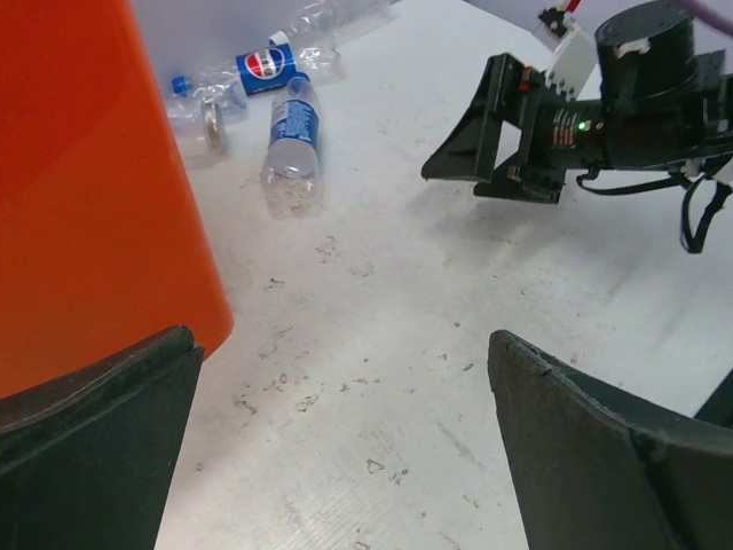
will need to grip the bottle located at (290,174), how wide is it About 52 millimeters
what depth is the bottle located at (290,174) at About 544 millimeters
